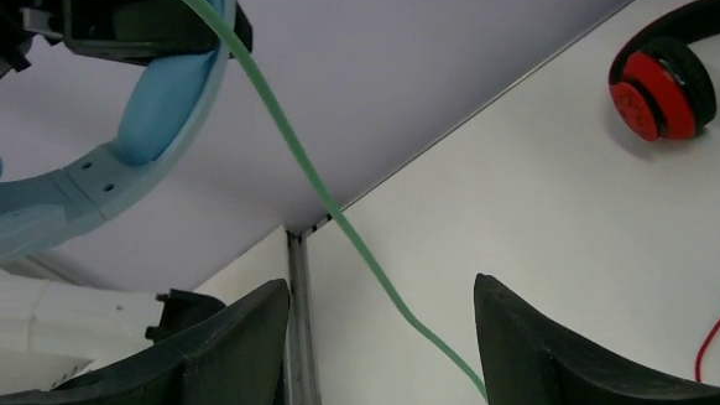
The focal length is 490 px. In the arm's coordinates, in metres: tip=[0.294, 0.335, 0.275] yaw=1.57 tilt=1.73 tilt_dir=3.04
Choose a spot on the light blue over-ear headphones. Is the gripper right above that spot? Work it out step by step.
Light blue over-ear headphones: at (47, 208)
Spot straight below the gripper: below the image
Gap right in the image ≈ -0.098 m
Gap up in the image ≈ 0.034 m
Image right, in the arm's axes = (cos(yaw), sin(yaw)) = (cos(1.57), sin(1.57)) = (0.001, 1.000)
Image up, in the arm's axes = (-sin(yaw), cos(yaw)) = (-1.000, 0.001)
Move = gap right × image right + gap up × image up = -0.098 × (0.001, 1.000) + 0.034 × (-1.000, 0.001) = (-0.034, -0.098) m
Target = tip + move = (0.294, 0.335) + (-0.034, -0.098) = (0.260, 0.237) m
Length of the move = √((-0.034)² + (-0.098)²) = 0.104 m
Lined up (within 0.02 m)? 0.104 ≥ 0.02, so no
